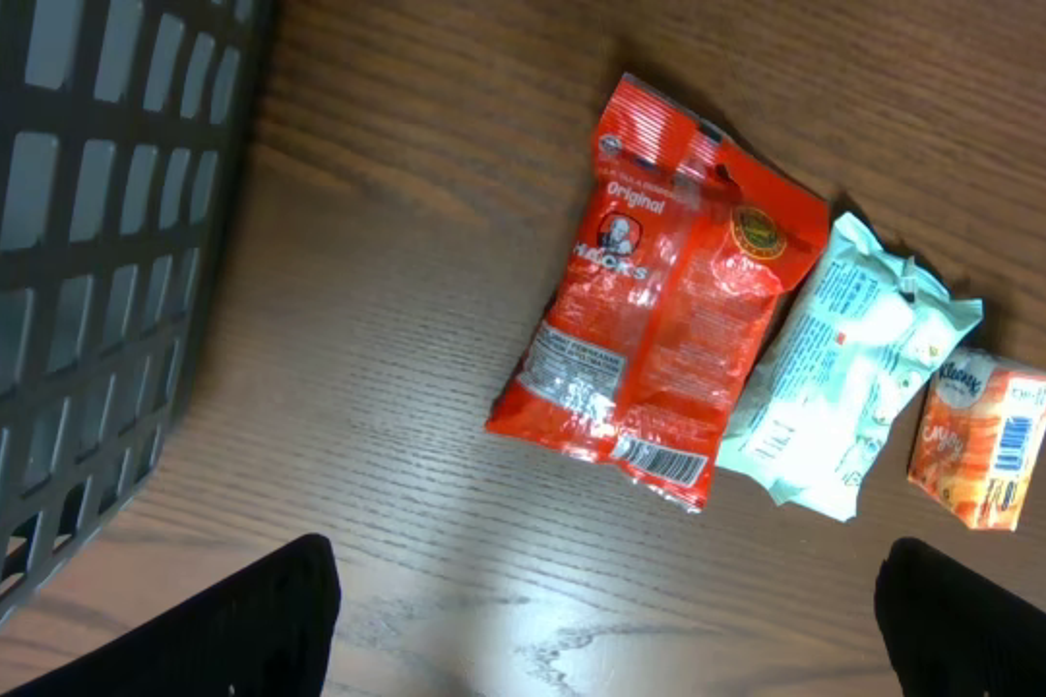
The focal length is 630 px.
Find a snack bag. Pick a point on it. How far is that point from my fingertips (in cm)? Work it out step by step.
Where the fingertips would meet: at (595, 572), depth ≈ 9.5 cm
Snack bag: at (704, 231), depth ≈ 25.8 cm
Ahead = object depth - fingertip depth = 25.8 - 9.5 = 16.3 cm
Right of the fingertips ≈ 4.3 cm
Down from the fingertips ≈ -8.2 cm
Straight-line distance = sqrt(ahead^2 + right^2 + down^2) = sqrt(16.3^2 + 4.3^2 + (-8.2)^2) = 18.7 cm
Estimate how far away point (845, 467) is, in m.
0.296
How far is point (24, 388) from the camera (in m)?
0.154
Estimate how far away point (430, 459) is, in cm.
30.6
